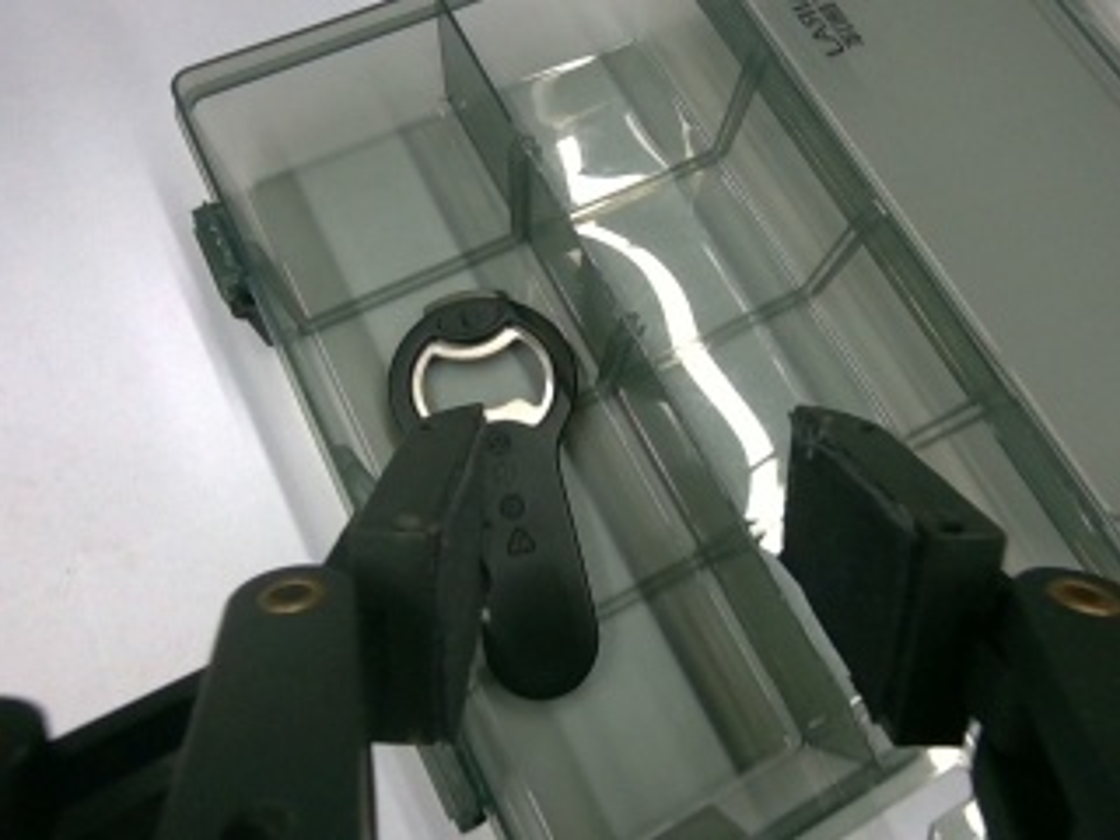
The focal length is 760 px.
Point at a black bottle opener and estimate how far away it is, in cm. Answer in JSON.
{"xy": [540, 631], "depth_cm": 16.9}
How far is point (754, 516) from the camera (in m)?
0.19
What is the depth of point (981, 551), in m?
0.07
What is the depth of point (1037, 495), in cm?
16.2
